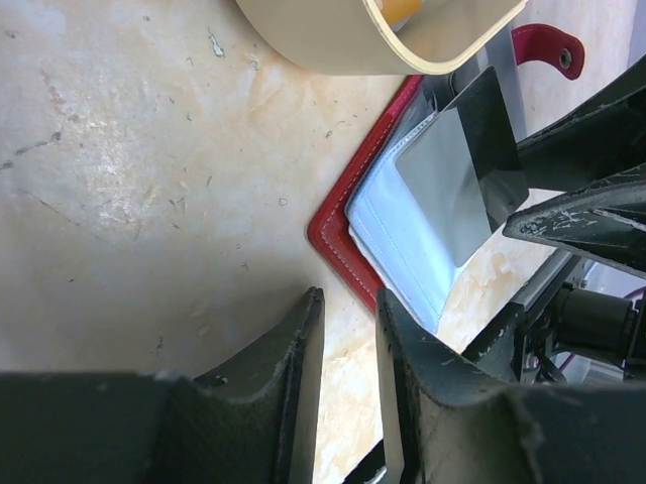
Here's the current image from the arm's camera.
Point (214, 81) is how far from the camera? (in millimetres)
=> 110 millimetres
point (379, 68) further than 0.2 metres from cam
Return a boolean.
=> false
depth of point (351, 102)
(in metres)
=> 0.149 metres
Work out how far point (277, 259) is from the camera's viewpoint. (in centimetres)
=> 13.7 centimetres
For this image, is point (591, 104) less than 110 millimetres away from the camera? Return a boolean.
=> false
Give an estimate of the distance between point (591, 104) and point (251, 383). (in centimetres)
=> 19.5 centimetres
